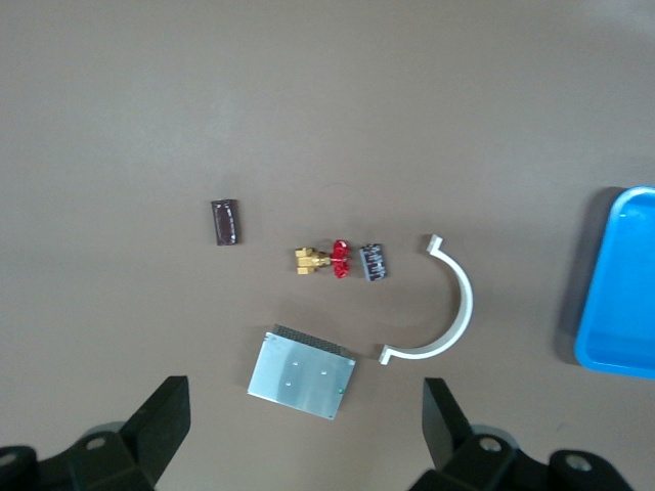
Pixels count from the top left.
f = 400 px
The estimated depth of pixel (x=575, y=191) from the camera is 54.8 centimetres.
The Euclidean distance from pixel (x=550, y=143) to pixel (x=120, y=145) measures 58.9 centimetres.
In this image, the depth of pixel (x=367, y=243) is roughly 56.2 centimetres.
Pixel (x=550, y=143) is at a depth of 53.8 centimetres.
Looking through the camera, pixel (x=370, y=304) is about 57.7 centimetres away.
